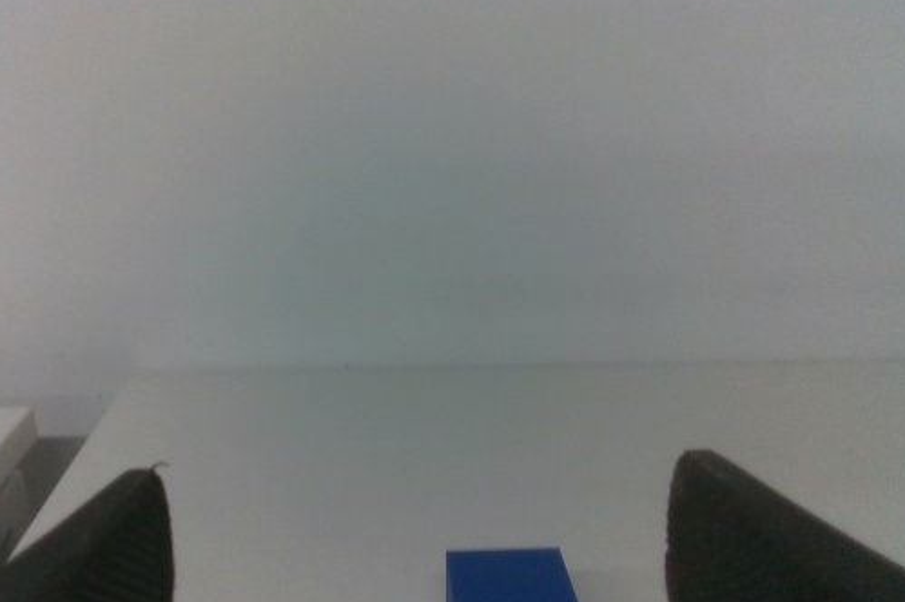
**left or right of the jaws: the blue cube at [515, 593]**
I'm going with right.

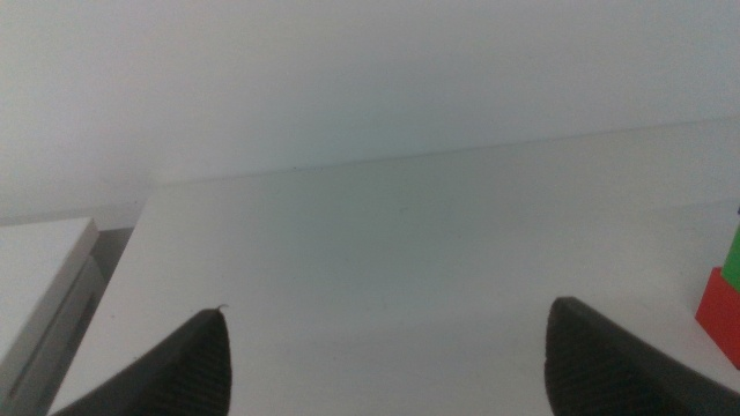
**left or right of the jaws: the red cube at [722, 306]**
I'm going with right.

